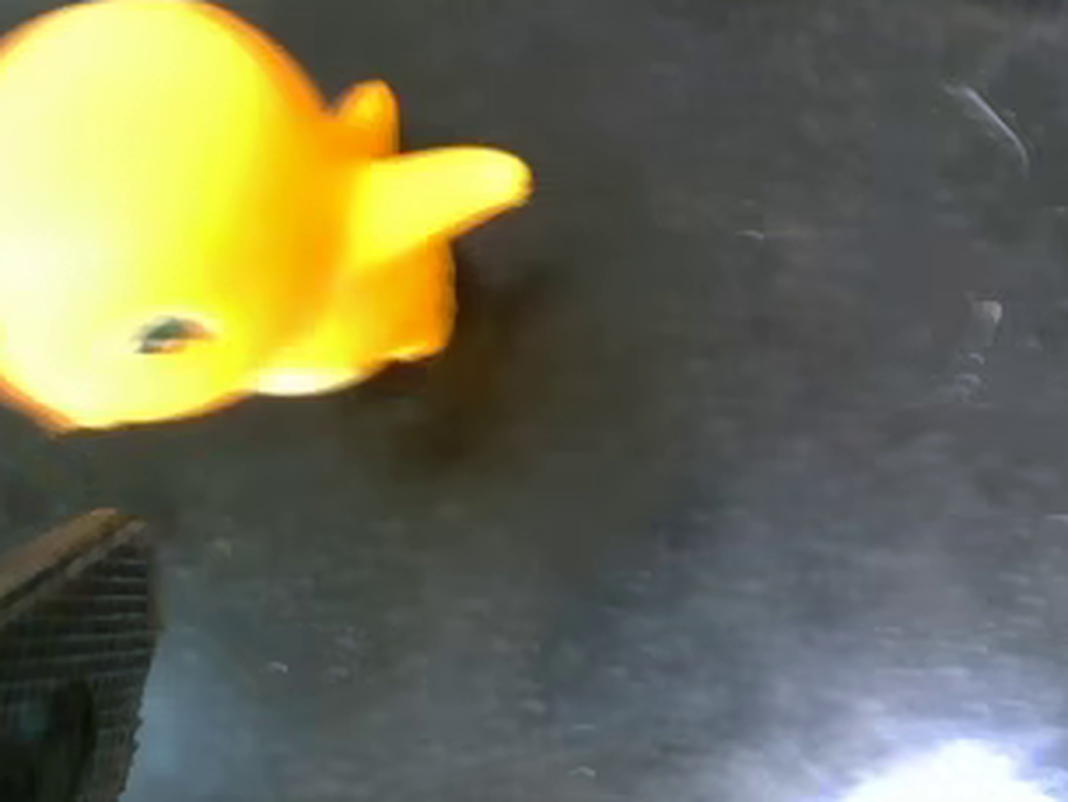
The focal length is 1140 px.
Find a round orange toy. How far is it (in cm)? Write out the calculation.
Pixel: (180, 250)
Edge pixels: (78, 428), (287, 51)
Apparent size = √((287 - 78)² + (428 - 51)²) = 431 px
Real size ≈ 7.0 cm
Distance = focal length × real size / apparent size = 1140 × 7.0 / 431 = 18.5 cm
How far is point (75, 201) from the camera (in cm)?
16.3
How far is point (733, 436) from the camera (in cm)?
28.6
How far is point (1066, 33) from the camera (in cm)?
31.3
